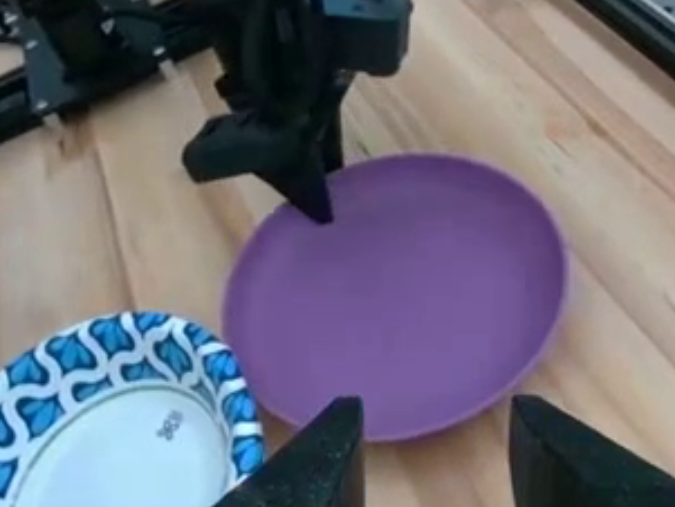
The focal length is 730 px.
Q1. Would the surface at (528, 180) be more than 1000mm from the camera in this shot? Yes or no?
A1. No

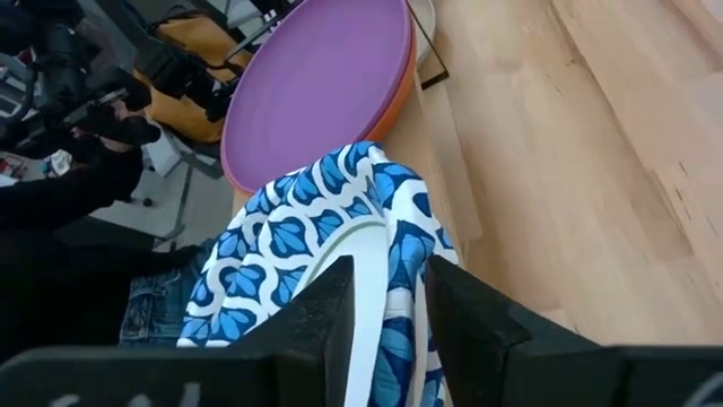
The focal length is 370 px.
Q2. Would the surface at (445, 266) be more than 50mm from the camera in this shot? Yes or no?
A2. Yes

